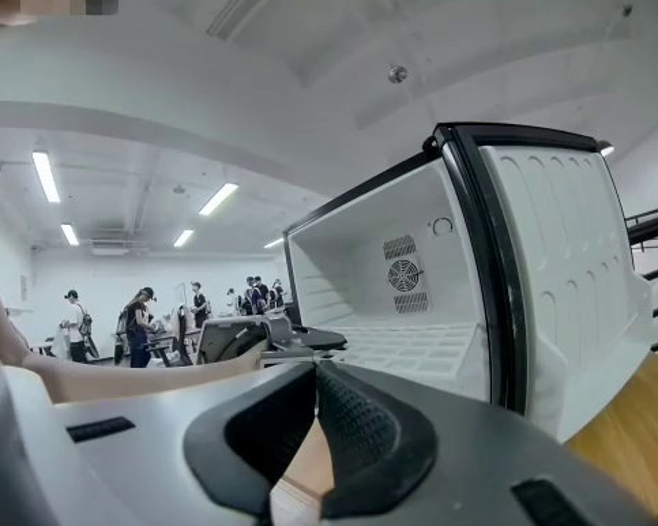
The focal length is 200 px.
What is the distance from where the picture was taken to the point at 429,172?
0.276m

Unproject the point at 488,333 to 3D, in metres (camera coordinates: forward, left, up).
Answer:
(0.212, -0.195, -0.086)

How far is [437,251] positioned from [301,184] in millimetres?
1795

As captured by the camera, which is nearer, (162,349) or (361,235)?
(361,235)

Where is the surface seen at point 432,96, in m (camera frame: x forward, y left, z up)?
(2.437, -1.600, 2.517)

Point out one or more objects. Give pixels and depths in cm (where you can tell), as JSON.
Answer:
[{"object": "fridge", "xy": [399, 277], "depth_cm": 51.2}, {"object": "shelf", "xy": [414, 344]}]

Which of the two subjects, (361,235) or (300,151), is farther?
(300,151)

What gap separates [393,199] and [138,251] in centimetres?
574.8

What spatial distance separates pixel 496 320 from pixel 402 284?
1.058 ft

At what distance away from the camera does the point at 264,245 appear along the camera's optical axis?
207.85 inches

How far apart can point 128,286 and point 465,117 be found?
7.627 metres

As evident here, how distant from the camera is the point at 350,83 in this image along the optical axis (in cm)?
213.9

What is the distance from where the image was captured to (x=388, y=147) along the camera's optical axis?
3.338 meters

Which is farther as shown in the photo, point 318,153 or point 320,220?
point 318,153

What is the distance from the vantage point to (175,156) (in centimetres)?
237.3

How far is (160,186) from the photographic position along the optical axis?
278.7cm

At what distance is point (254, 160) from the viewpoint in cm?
144.0

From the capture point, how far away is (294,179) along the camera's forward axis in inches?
73.38
